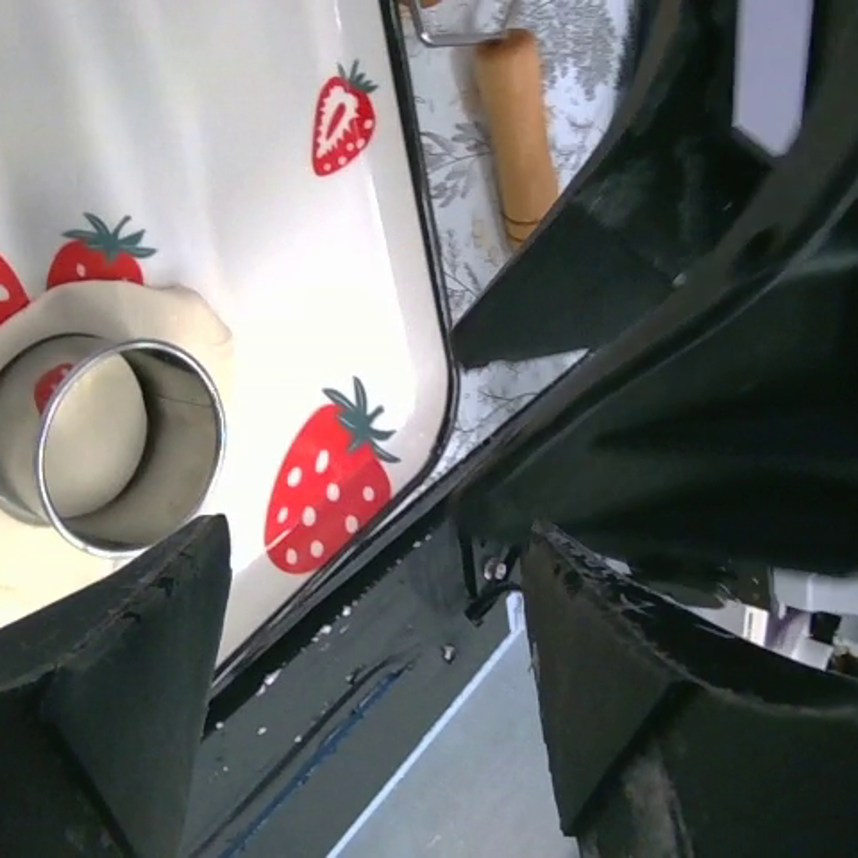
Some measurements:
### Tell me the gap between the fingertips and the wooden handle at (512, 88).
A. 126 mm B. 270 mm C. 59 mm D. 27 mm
B. 270 mm

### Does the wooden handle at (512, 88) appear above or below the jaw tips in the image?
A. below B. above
B. above

